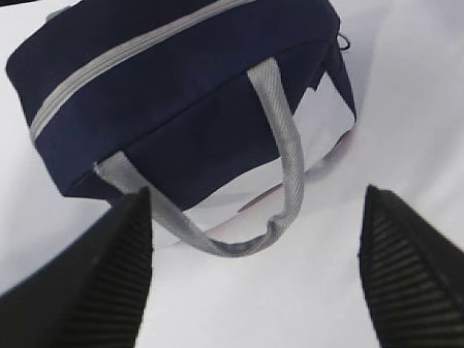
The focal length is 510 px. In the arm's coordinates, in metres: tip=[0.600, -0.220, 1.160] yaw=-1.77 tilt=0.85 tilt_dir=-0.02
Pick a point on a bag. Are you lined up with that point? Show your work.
Bag: pixel (175, 55)
Going straight down, the gripper lands at: (331, 303)
Error right in the picture ≈ -0.077 m
Error up in the picture ≈ 0.140 m
Picture right, in the arm's axes = (cos(yaw), sin(yaw)) = (cos(-1.77), sin(-1.77)) = (-0.198, -0.980)
Picture up, in the arm's axes = (-sin(yaw), cos(yaw)) = (0.980, -0.198)
Move = error right × picture right + error up × picture up = -0.077 × (-0.198, -0.980) + 0.140 × (0.980, -0.198) = (0.152, 0.048) m
Goal = tip + move = (0.600, -0.220) + (0.152, 0.048) = (0.752, -0.172) m
Length of the move = √(0.152² + 0.048²) = 0.159 m
Lined up (within 0.02 m)? 0.159 ≥ 0.02, so no
